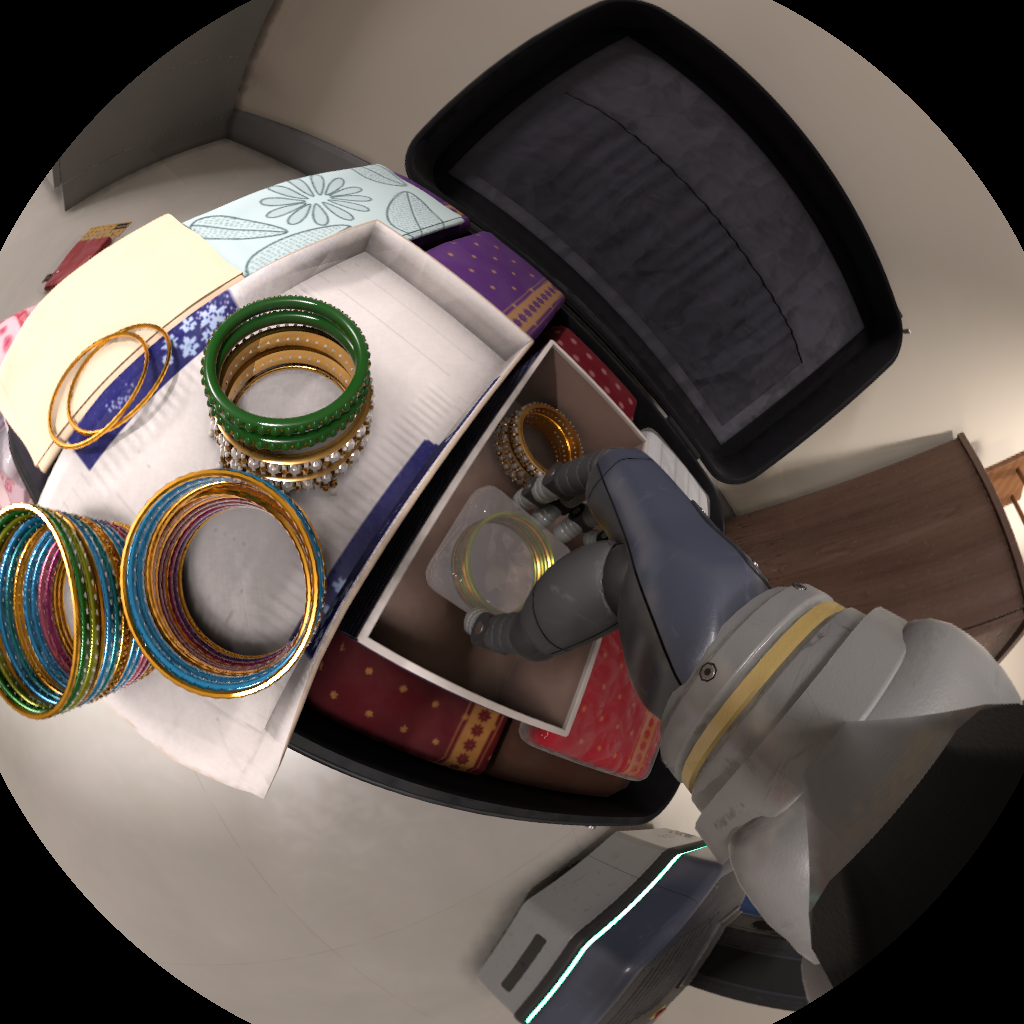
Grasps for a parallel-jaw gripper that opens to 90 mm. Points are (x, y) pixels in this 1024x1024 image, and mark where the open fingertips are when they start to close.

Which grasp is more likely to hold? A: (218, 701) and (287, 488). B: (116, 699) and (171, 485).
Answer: A

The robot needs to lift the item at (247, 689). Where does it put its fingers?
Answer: [[212, 705], [272, 474]]

